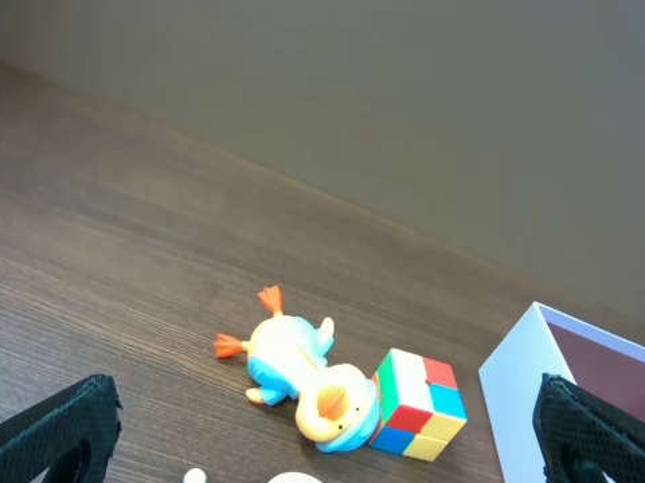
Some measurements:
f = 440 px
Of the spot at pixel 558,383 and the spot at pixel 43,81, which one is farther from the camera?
the spot at pixel 43,81
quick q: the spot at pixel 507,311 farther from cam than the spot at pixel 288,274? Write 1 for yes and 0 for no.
1
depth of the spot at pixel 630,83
20.5 inches
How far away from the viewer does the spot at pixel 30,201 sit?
15.0 inches
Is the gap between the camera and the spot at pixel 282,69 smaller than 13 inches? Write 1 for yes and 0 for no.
0
